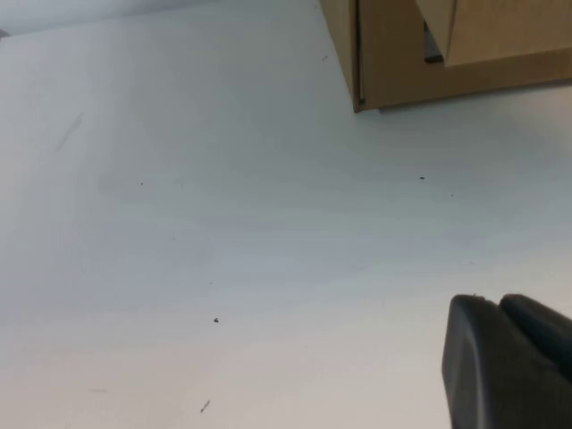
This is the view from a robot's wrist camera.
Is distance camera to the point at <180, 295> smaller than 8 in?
no
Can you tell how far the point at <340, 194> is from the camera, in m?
0.360
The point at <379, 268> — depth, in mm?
306
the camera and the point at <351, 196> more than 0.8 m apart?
no
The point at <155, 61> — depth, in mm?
560
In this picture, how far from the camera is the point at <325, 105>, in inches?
17.7
